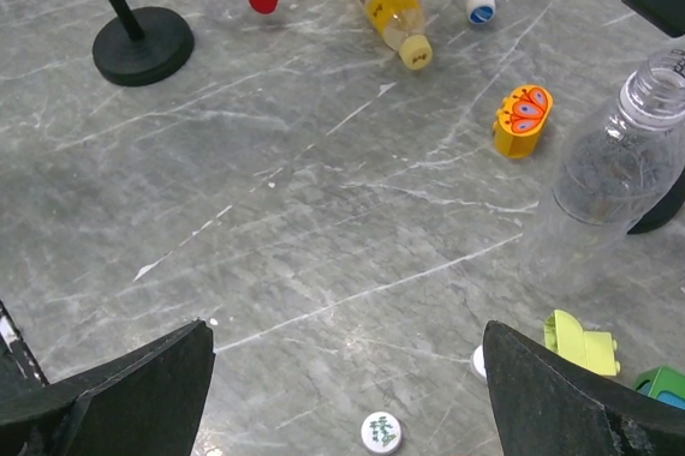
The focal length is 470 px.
First claim: the cap seen at x=415, y=49 is nearer the camera than the bottle seen at x=623, y=157. Second claim: the bottle seen at x=623, y=157 is nearer the camera than the cap seen at x=415, y=49. Which is false, the first claim or the second claim?
[A] the second claim
[B] the first claim
B
Tearing strips off a print of this image starting at its bottom, which of the cap seen at x=415, y=49 or the bottle seen at x=623, y=157 is torn away first?
[A] the cap
[B] the bottle
B
Which would a tape measure from the camera show a bigger reading for, the bottle seen at x=623, y=157 or the cap seen at x=415, y=49?
[A] the bottle
[B] the cap
B
Which side of the bottle seen at x=623, y=157, right or left, should a spoon go if it must sit between the bottle seen at x=623, y=157 and the cap seen at x=415, y=49 in the picture?
[A] right
[B] left
B
If the gripper moved sideways into the bottle seen at x=623, y=157, which side of the gripper, right or left, would trail behind the contact, as the camera sees it?
[A] left
[B] right
A
